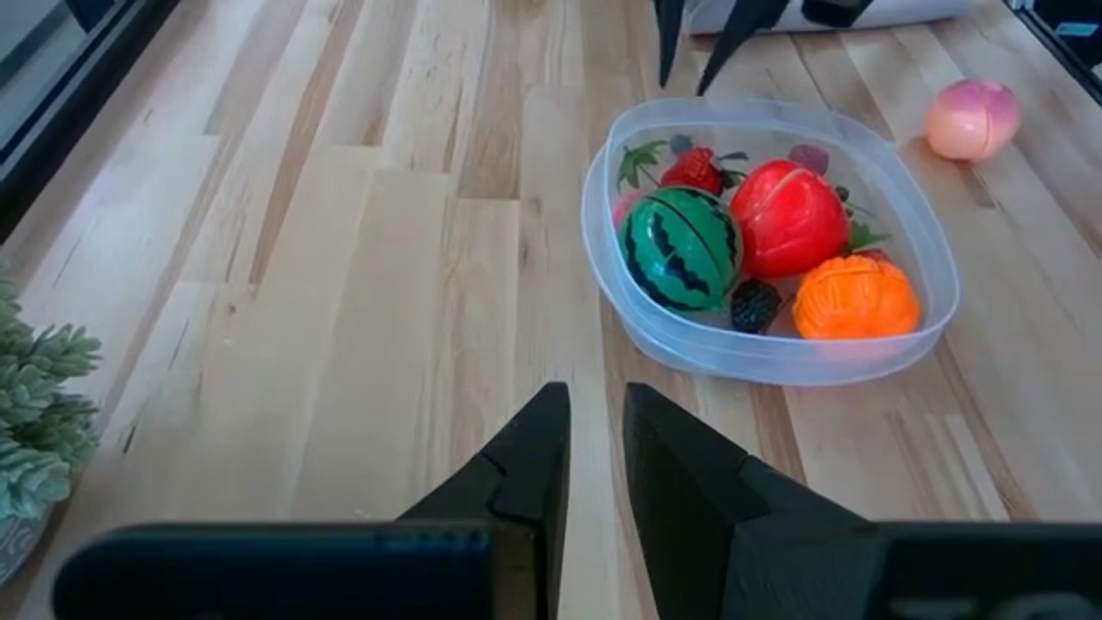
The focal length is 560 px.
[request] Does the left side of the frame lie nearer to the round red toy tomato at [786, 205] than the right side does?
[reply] No.
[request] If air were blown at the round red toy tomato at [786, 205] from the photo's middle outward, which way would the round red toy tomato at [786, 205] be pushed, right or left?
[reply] Right.
